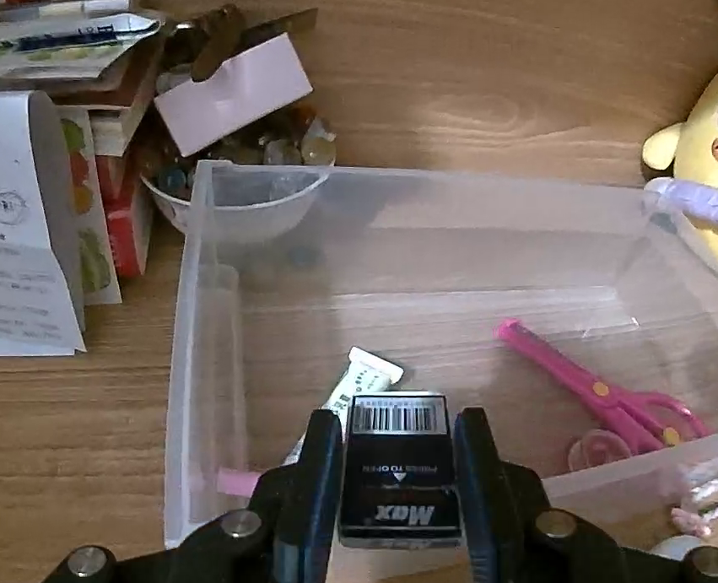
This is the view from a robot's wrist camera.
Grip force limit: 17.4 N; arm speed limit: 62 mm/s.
Operator: i need the depth for pixel (137, 418)
Robot: around 20.7 centimetres
Operator: Tell me the distance from the viewpoint to the small white tube at (361, 378).
Robot: around 21.7 centimetres
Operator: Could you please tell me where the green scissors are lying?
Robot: The scissors are actually pink, and they are lying in the right side of the clear bin.
Operator: What's the camera depth reading for pixel (558, 17)?
Robot: around 30.3 centimetres
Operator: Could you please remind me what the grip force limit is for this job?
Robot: The grip force limit is 17.4 N.
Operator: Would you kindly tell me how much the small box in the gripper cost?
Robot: I can't tell from the photo.
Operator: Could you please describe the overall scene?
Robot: A black gripper is holding a small dark box over a clear plastic bin on a wooden surface. The bin holds a few items, including a pair of scissors and a small tube. Around it are a stack of books and papers, a bowl of small objects and part of a yellow toy.
